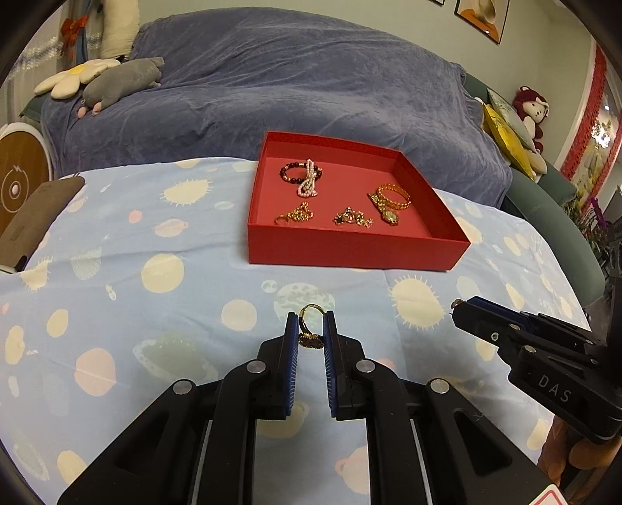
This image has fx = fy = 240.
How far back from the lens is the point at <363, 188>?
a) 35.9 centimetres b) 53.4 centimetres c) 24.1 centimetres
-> a)
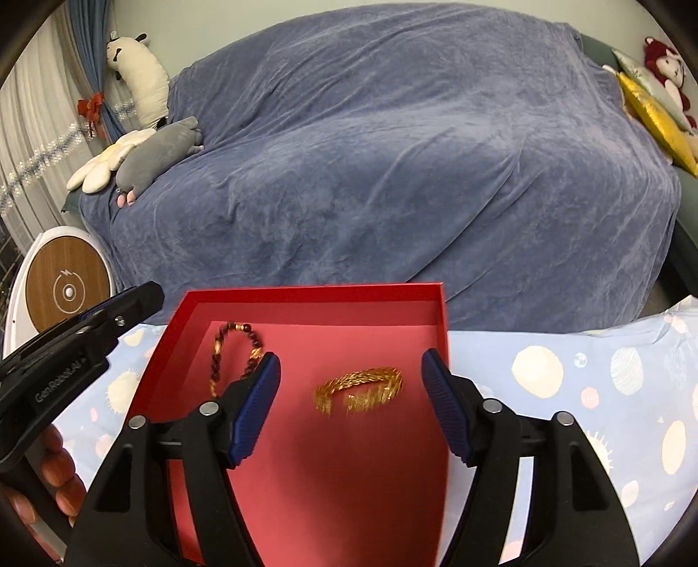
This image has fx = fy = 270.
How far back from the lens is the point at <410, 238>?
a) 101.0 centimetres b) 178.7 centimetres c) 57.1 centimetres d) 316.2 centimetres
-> c)
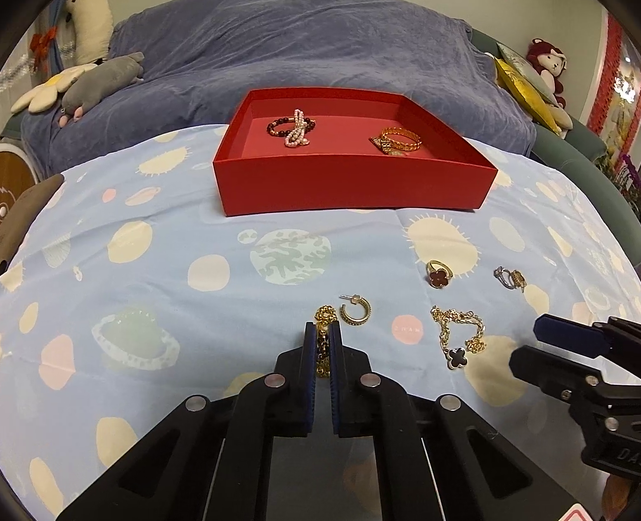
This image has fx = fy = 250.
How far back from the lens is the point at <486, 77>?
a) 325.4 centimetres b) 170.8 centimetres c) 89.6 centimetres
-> c)
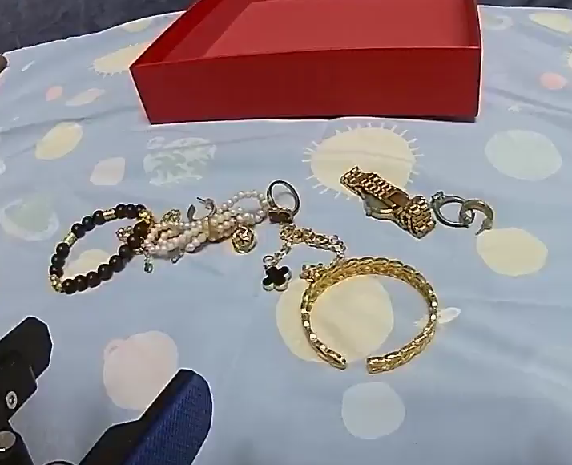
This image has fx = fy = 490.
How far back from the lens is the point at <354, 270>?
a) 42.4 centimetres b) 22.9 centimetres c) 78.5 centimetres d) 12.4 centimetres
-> b)
